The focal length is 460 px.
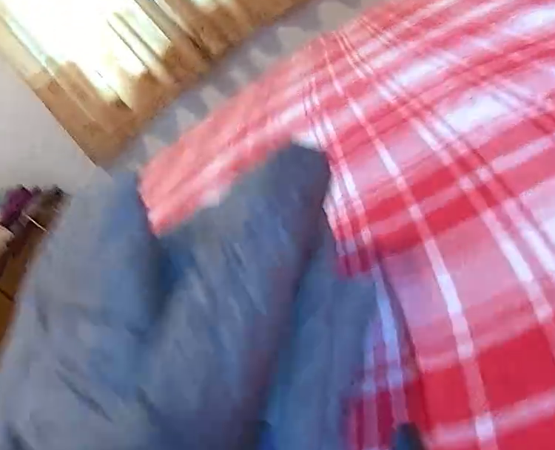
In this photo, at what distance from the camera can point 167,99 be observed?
2.321 metres

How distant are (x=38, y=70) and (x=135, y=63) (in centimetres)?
62.6

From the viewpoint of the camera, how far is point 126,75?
2275 millimetres

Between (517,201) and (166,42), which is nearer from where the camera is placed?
(517,201)

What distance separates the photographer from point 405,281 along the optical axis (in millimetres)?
258

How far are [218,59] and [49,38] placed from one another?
100.7 centimetres

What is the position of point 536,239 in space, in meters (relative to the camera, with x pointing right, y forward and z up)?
(0.137, 0.215, -0.002)

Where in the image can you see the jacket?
(160, 350)

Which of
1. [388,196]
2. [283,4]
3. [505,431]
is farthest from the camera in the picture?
[283,4]

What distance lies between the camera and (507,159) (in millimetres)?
279

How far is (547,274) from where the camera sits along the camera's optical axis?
19.4 cm

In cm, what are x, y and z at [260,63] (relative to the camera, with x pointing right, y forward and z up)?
(-9.9, 225.7, 85.1)

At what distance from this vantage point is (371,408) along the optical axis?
20.4 centimetres

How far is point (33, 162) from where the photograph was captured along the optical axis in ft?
8.256

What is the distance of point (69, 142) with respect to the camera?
2462 millimetres

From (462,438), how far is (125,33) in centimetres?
247.7

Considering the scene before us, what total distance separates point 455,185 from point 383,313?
0.368 ft

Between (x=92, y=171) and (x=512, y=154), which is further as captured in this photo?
(x=92, y=171)
